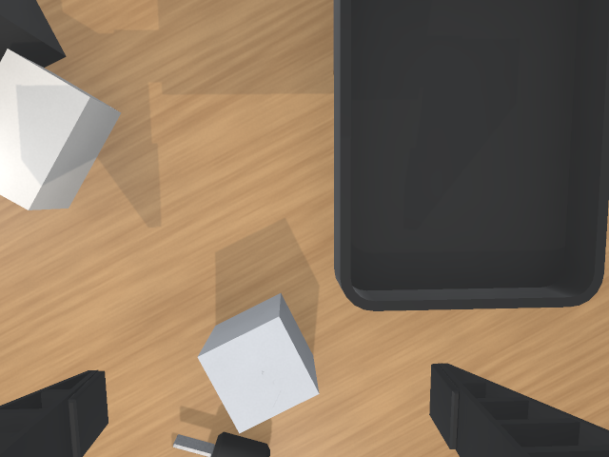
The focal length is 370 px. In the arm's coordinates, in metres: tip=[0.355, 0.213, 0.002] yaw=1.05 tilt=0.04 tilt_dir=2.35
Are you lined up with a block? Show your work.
Block: pixel (260, 363)
Where the gripper would land: (273, 361)
Offset right in the picture ~ -0.005 m
Offset up in the picture ~ -0.001 m
Picture right, in the arm's axes = (cos(yaw), sin(yaw)) = (cos(1.05), sin(1.05)) = (0.498, 0.867)
Picture up, in the arm's axes = (-sin(yaw), cos(yaw)) = (-0.867, 0.498)
Move = offset right * picture right + offset up * picture up = -0.005 * (0.498, 0.867) + (-0.001) * (-0.867, 0.498) = (-0.002, -0.005) m
Goal = tip + move = (0.355, 0.213) + (-0.002, -0.005) = (0.353, 0.208) m
Length of the move = sqrt((-0.002)**2 + (-0.005)**2) = 0.005 m
Lined up (within 0.02 m)? 0.005 < 0.02, so yes
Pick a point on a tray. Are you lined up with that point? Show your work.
Tray: pixel (470, 152)
Where the gripper would land: (273, 361)
Offset right in the picture ~ 0.082 m
Offset up in the picture ~ 0.076 m
Picture right, in the arm's axes = (cos(yaw), sin(yaw)) = (cos(1.05), sin(1.05)) = (0.498, 0.867)
Picture up, in the arm's axes = (-sin(yaw), cos(yaw)) = (-0.867, 0.498)
Move = offset right * picture right + offset up * picture up = 0.082 * (0.498, 0.867) + 0.076 * (-0.867, 0.498) = (-0.025, 0.109) m
Goal = tip + move = (0.355, 0.213) + (-0.025, 0.109) = (0.330, 0.322) m
Length of the move = sqrt((-0.025)**2 + 0.109**2) = 0.112 m
Lined up (within 0.02 m)? 0.112 >= 0.02, so no
